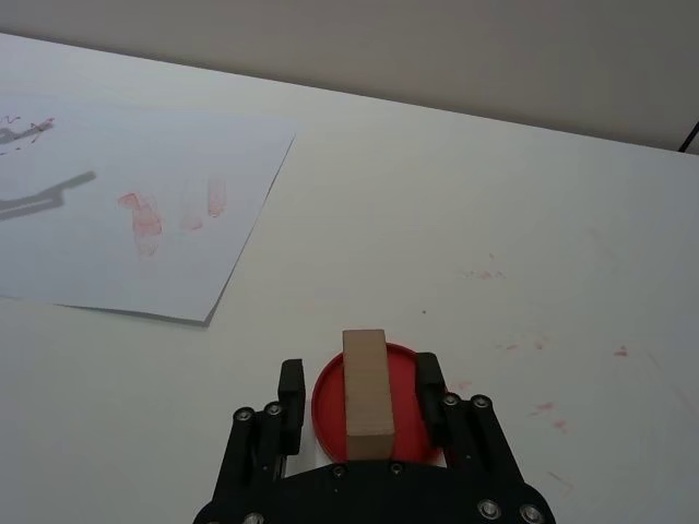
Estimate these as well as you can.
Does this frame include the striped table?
no
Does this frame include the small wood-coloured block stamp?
yes
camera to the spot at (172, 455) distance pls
about 18.6 cm
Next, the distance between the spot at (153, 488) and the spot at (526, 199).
about 28.5 cm
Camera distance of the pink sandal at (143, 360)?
no pink sandal in this image
